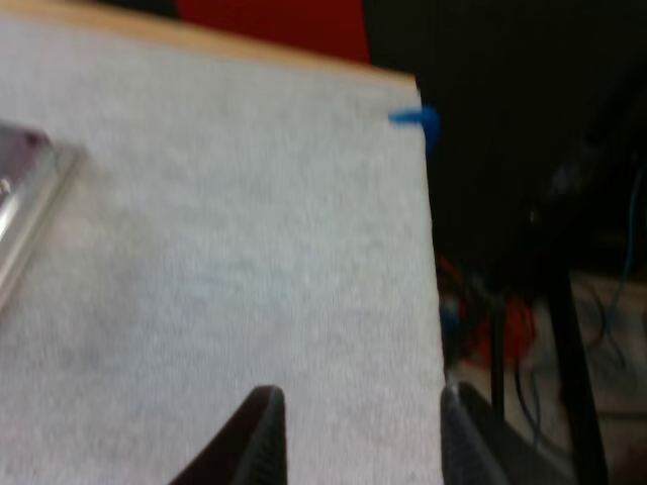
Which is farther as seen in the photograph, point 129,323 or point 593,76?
point 593,76

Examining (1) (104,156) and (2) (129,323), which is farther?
(1) (104,156)

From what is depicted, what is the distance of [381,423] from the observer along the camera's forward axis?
1.428ft

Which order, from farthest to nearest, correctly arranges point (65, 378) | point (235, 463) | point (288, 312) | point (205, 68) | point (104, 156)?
point (205, 68) → point (104, 156) → point (288, 312) → point (65, 378) → point (235, 463)

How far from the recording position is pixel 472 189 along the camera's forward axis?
1.225 metres

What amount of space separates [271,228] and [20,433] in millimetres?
241

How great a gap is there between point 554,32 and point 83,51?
2.282ft

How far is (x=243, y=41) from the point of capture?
2.245 feet

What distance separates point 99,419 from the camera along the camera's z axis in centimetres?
39.7

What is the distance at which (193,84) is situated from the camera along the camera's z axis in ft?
2.030

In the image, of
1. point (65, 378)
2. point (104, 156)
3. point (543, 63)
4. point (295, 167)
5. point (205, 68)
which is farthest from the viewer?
point (543, 63)

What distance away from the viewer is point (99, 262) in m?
0.469

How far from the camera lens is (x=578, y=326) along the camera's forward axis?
4.889 ft

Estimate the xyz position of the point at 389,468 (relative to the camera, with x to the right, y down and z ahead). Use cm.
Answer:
(3.9, 14.5, 41.6)

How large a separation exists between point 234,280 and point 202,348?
65mm

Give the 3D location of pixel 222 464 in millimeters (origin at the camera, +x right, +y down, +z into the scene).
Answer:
(-14, 28, 81)

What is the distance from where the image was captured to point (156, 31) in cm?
66.0

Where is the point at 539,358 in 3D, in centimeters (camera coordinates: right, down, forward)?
(51.1, 26.0, 152.4)

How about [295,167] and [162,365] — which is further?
[295,167]

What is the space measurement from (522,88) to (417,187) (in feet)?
1.779

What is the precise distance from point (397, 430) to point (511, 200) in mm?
893

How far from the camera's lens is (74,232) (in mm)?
481

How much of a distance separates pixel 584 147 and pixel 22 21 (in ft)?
2.209
